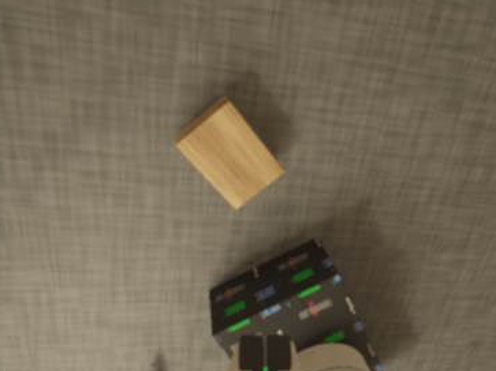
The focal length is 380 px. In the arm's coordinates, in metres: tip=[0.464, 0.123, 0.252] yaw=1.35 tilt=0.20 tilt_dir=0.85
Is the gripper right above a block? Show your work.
Block: at (228, 153)
Where the gripper would land: (221, 160)
Offset right in the image ≈ 0.006 m
Offset up in the image ≈ 0.005 m
Image right, in the arm's axes = (cos(yaw), sin(yaw)) = (cos(1.35), sin(1.35)) = (0.219, 0.976)
Image up, in the arm's axes = (-sin(yaw), cos(yaw)) = (-0.976, 0.219)
Move = offset right × image right + offset up × image up = 0.006 × (0.219, 0.976) + 0.005 × (-0.976, 0.219) = (-0.004, 0.007) m
Goal = tip + move = (0.464, 0.123) + (-0.004, 0.007) = (0.460, 0.130) m
Length of the move = √((-0.004)² + 0.007²) = 0.008 m
Lined up (within 0.02 m)? 0.008 < 0.02, so yes
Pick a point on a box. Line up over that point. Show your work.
Box: at (301, 311)
Where the gripper would land: (221, 160)
Offset right in the image ≈ 0.057 m
Offset up in the image ≈ -0.123 m
Image right, in the arm's axes = (cos(yaw), sin(yaw)) = (cos(1.35), sin(1.35)) = (0.219, 0.976)
Image up, in the arm's axes = (-sin(yaw), cos(yaw)) = (-0.976, 0.219)
Move = offset right × image right + offset up × image up = 0.057 × (0.219, 0.976) + (-0.123) × (-0.976, 0.219) = (0.133, 0.029) m
Goal = tip + move = (0.464, 0.123) + (0.133, 0.029) = (0.597, 0.152) m
Length of the move = √(0.133² + 0.029²) = 0.136 m
Lined up before the move (within 0.02 m)? 0.136 ≥ 0.02, so no
